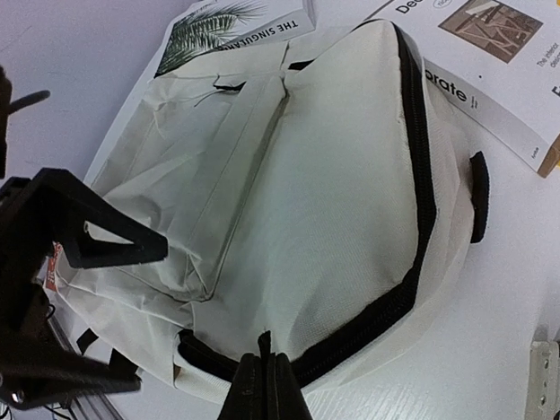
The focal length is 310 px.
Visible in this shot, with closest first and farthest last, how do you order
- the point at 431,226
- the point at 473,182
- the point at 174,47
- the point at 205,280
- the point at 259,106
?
1. the point at 431,226
2. the point at 473,182
3. the point at 205,280
4. the point at 259,106
5. the point at 174,47

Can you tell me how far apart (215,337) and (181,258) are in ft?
0.245

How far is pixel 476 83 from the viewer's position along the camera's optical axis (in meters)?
0.193

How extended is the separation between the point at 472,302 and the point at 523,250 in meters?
0.056

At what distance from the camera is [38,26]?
36.2 cm

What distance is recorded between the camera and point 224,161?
260 millimetres

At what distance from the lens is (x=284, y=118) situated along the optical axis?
0.849 ft

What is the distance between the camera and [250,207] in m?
0.248

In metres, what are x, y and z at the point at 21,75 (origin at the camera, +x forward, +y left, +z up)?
(0.372, 0.452, 0.236)

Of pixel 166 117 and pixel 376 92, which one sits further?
pixel 166 117

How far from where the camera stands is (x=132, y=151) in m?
0.362

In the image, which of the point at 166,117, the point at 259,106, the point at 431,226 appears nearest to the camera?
the point at 431,226

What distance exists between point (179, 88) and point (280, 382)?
384mm

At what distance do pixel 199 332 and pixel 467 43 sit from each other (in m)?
0.311

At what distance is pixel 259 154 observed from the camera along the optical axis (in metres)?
0.259

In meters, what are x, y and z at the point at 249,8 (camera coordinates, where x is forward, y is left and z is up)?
(0.376, 0.042, 0.288)

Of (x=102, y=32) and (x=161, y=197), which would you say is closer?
(x=161, y=197)

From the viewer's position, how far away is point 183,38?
43.6 centimetres

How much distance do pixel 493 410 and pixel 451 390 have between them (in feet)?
0.123

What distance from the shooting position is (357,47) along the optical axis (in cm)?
19.8

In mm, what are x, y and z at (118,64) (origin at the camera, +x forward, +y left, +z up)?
(523, 329, 298)

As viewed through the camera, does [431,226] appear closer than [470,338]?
Yes

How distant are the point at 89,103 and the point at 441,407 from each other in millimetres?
687
